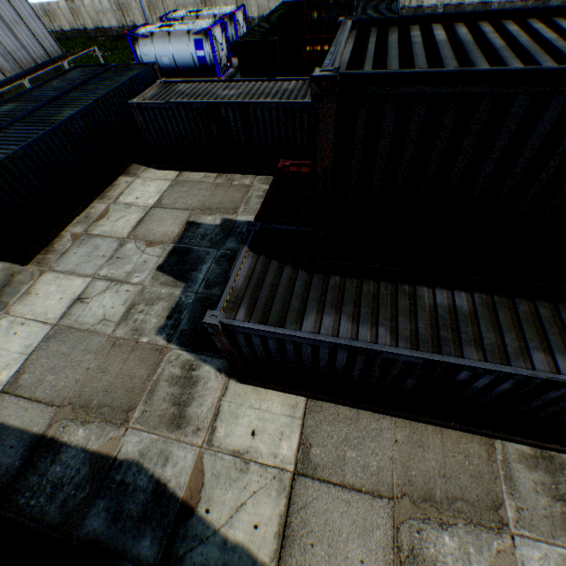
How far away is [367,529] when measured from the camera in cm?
521

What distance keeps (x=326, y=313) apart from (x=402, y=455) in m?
3.70

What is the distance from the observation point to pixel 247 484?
579cm

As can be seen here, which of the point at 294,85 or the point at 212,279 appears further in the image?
the point at 294,85

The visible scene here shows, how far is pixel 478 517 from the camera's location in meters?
5.18

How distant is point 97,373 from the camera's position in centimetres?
758

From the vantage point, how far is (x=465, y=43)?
349cm

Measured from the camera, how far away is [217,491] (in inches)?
227

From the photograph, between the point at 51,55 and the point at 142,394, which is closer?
the point at 142,394

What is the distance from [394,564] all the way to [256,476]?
2.80 meters

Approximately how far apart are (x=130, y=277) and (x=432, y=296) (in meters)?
9.18

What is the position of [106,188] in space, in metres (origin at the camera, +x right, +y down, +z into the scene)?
(-8.33, -4.45, 13.37)

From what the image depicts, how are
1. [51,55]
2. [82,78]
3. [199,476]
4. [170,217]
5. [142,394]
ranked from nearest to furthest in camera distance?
[199,476] → [142,394] → [170,217] → [82,78] → [51,55]

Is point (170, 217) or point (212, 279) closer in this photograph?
point (212, 279)

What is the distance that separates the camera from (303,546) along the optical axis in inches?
202

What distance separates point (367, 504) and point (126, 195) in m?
14.2

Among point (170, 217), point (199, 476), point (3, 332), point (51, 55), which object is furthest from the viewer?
point (51, 55)

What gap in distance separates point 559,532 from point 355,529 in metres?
3.52

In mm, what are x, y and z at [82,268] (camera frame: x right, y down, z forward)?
(-7189, -524, 10156)

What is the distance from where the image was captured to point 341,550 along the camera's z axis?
506cm

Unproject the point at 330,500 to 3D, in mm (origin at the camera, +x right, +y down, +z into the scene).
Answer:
(922, 4232, 5516)

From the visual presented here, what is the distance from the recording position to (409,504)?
5.38 m

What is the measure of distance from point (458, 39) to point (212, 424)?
8.05m
